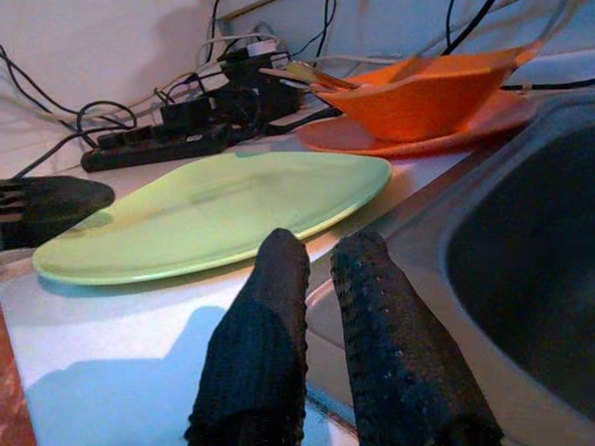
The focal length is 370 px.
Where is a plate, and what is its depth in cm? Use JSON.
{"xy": [214, 208], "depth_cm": 28.2}
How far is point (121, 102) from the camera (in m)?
0.721
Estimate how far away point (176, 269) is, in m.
0.181
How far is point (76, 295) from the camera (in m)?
0.211
